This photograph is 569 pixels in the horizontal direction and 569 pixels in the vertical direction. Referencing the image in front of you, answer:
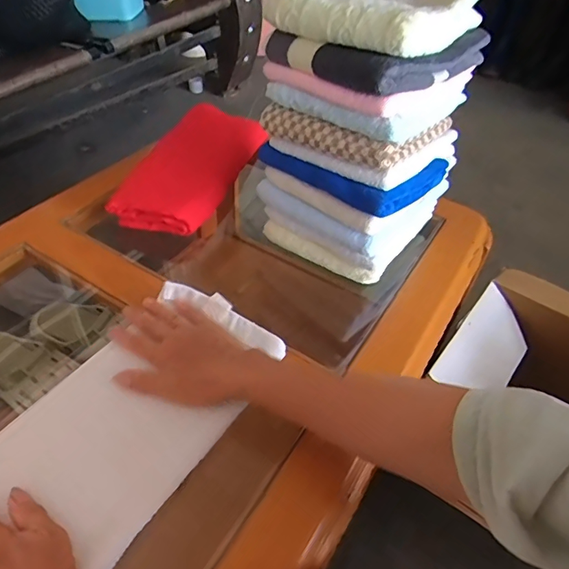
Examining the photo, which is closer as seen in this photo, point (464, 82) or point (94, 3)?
point (464, 82)

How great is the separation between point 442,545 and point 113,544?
0.493 meters

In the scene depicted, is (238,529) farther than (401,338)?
No

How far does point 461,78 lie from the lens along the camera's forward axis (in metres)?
0.558

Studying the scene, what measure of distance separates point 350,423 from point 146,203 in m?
0.407

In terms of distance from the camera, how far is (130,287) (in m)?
0.582

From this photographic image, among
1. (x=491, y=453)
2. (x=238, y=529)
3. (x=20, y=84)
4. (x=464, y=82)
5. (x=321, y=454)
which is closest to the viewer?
(x=491, y=453)

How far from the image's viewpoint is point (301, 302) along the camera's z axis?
0.712m

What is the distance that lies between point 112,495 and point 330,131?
0.418 meters

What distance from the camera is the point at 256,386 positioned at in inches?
16.73

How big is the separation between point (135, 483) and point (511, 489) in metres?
0.299

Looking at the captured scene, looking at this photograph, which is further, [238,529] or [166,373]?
[166,373]

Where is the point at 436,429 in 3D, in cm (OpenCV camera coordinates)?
(12.1, 11.5, 37.5)

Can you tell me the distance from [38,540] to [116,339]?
0.676 feet

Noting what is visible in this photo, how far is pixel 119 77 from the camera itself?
1.380m

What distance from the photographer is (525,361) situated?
32.77 inches

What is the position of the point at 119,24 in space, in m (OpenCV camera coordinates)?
(-0.472, -0.743, 1.344)

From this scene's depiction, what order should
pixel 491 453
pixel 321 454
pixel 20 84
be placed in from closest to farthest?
pixel 491 453
pixel 321 454
pixel 20 84

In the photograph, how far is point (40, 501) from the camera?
1.303ft

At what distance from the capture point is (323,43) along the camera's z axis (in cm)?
47.9

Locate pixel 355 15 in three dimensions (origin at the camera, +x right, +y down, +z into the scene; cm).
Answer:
(6.7, -25.3, 44.3)

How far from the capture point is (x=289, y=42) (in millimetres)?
510

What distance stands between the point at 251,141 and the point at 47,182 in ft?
2.850
